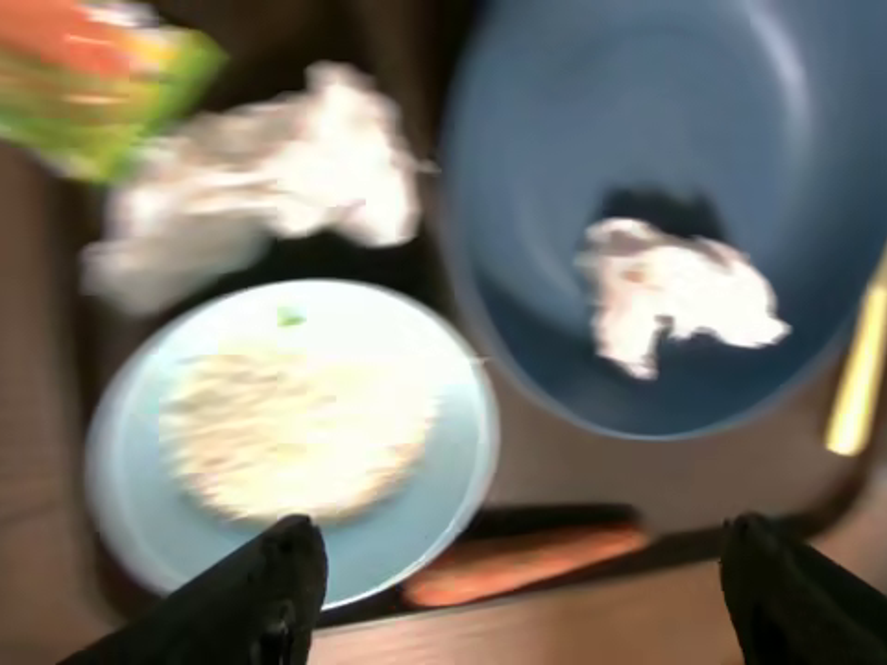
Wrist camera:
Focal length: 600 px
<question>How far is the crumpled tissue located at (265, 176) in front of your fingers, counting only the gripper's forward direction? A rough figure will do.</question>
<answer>Still 10 centimeters.</answer>
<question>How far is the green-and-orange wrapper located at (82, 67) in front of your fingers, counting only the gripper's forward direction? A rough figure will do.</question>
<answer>Still 11 centimeters.</answer>
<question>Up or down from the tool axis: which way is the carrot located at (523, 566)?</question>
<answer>In the gripper's own frame, the vertical direction toward the carrot located at (523, 566) is down.</answer>
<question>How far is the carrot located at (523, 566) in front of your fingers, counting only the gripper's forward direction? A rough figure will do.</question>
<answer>Still 13 centimeters.</answer>
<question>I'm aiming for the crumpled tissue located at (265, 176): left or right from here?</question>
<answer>I'm going with left.</answer>
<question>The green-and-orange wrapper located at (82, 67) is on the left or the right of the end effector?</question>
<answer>I'd say left.</answer>
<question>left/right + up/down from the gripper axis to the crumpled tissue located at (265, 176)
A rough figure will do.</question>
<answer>The gripper should go 7 centimeters left and 4 centimeters up.</answer>
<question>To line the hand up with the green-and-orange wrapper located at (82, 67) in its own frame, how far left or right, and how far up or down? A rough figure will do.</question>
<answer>Go 12 centimeters left and 7 centimeters up.</answer>
